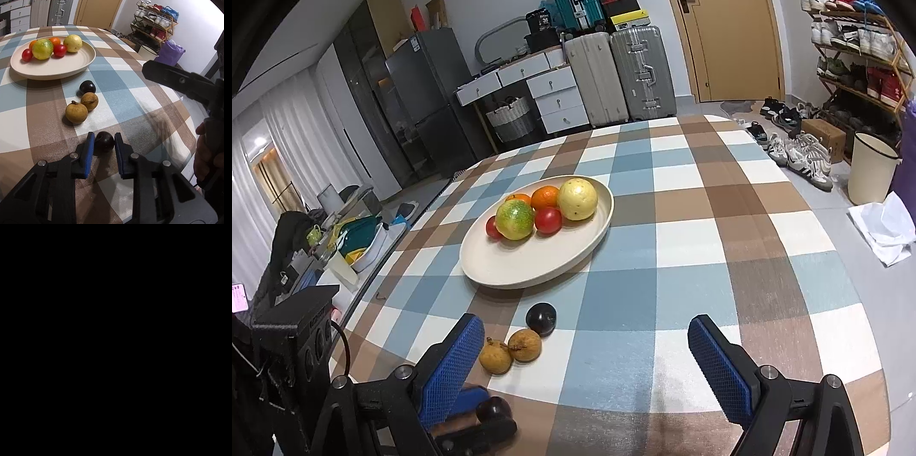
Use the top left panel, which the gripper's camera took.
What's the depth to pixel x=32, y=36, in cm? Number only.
25.6
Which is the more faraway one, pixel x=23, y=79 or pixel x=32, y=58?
pixel x=32, y=58
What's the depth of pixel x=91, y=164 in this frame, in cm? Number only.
12.5
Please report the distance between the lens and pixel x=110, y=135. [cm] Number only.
12.4
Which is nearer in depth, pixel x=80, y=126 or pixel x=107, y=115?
pixel x=80, y=126
